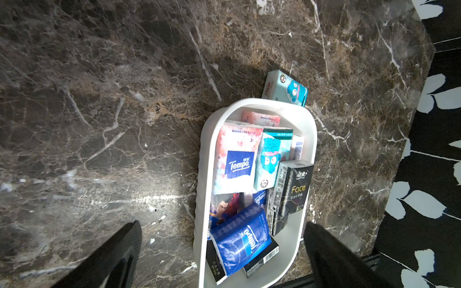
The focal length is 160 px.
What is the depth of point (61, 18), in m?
0.139
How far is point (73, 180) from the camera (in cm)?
16.2
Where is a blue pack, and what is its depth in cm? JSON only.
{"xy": [239, 239], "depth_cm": 19.5}
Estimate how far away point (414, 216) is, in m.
0.589
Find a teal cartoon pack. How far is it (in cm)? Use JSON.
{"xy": [270, 160], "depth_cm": 19.4}
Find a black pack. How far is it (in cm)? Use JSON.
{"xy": [297, 186], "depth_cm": 20.1}
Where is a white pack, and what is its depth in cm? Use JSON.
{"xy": [238, 162], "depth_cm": 17.3}
